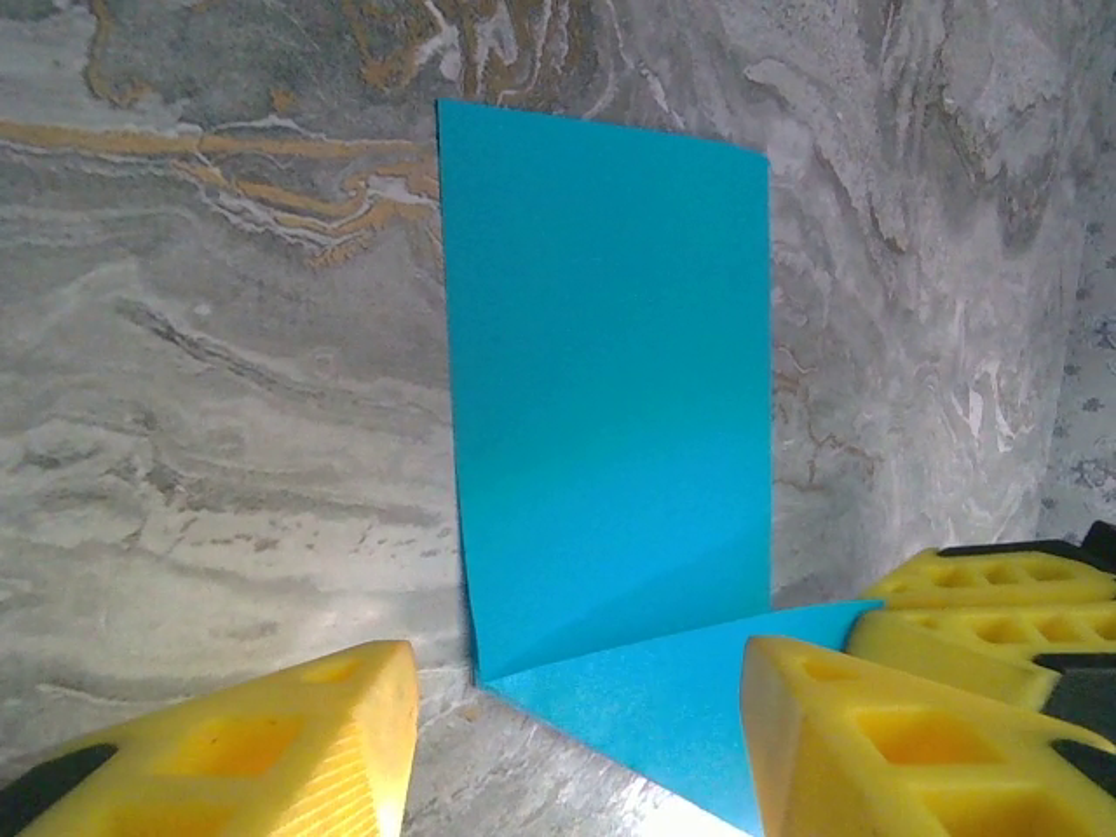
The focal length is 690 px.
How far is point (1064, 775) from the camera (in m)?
0.058
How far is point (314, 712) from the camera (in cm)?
7.0
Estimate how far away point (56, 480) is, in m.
0.076
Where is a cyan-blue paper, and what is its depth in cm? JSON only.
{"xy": [611, 288], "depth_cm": 13.6}
